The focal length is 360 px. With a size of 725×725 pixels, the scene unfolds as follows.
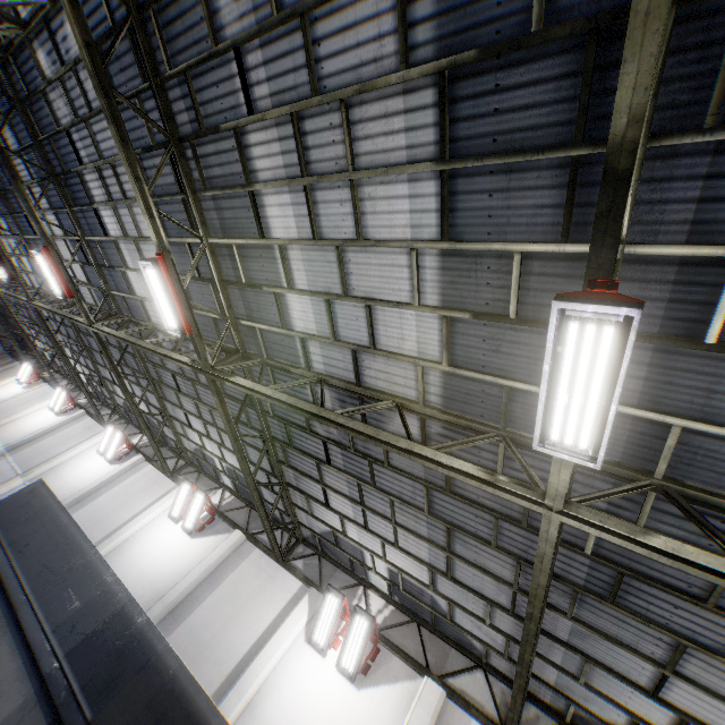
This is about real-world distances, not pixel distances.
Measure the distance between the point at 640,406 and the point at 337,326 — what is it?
4.76 metres

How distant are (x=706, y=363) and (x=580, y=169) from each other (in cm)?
240

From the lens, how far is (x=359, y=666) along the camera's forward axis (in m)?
9.27

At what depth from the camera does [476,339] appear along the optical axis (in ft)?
17.3

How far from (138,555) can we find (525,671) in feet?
43.1

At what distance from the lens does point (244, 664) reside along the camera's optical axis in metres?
9.88

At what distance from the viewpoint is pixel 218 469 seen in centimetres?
1534

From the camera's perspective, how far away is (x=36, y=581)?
204 centimetres

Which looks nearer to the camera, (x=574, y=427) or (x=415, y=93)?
(x=574, y=427)

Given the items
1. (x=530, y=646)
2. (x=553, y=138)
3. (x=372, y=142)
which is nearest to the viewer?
(x=553, y=138)

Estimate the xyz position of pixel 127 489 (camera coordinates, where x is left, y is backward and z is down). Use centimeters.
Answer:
(1055, -1627, 572)

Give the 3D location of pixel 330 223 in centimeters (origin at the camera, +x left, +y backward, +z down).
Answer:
(52, -589, -226)

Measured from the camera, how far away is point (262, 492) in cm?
1350

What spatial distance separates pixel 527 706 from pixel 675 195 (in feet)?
35.9

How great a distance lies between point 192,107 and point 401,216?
15.4ft

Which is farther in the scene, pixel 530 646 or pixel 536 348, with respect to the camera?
pixel 530 646

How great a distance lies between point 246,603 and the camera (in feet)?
37.1

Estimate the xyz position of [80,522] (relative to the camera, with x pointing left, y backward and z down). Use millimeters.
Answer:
(11600, -14938, 6605)

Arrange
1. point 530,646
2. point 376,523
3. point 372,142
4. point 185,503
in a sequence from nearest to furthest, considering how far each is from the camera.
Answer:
point 372,142 < point 530,646 < point 376,523 < point 185,503

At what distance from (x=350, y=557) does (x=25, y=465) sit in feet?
61.3

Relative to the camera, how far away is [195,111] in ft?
21.2

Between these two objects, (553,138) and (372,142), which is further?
(372,142)

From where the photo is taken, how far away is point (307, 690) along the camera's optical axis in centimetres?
922
